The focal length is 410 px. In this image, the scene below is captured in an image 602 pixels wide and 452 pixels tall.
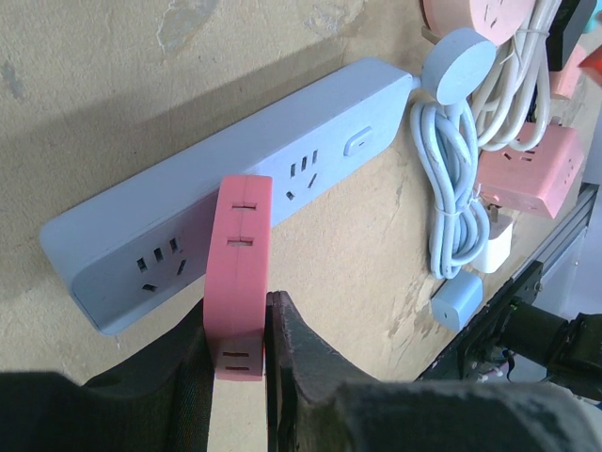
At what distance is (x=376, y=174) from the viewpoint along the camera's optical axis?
265 millimetres

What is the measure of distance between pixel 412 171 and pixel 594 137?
19.39 inches

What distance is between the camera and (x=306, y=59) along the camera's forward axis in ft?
0.643

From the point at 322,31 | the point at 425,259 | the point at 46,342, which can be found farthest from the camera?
the point at 425,259

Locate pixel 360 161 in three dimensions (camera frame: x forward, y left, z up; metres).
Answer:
(0.202, -0.029, 0.032)

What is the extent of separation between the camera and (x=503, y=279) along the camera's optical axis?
0.524 metres

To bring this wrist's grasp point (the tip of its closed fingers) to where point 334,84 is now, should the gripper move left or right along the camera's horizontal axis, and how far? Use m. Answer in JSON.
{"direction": "right", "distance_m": 0.035}

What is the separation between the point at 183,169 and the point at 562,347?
487 mm

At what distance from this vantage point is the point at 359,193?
260mm

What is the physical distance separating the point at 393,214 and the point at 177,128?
7.08 inches

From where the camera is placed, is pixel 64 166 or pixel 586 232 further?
pixel 586 232

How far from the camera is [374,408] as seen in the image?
0.034 meters

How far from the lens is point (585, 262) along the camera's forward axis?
2.418 ft

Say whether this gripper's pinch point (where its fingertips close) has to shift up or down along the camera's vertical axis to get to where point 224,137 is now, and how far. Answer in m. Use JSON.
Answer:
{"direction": "up", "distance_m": 0.060}

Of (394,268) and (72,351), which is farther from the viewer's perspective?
(394,268)

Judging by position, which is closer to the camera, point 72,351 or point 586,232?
point 72,351

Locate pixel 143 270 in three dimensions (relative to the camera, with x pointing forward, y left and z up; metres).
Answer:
(0.129, 0.052, -0.015)

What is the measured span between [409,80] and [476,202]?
15.9 cm

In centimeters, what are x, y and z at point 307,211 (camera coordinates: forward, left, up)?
(23.1, -0.3, 0.8)

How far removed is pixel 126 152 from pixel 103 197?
0.096 ft

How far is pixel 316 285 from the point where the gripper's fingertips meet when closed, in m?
0.117

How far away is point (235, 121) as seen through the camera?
0.179 meters

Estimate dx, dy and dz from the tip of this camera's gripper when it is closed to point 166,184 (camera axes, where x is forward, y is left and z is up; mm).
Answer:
(-13, 25, 40)

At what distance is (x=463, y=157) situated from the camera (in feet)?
0.882

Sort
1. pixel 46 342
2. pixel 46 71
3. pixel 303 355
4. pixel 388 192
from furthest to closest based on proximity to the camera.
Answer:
pixel 388 192 > pixel 46 342 > pixel 46 71 > pixel 303 355

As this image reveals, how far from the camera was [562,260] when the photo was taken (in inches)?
26.27

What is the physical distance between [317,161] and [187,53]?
2.67 inches
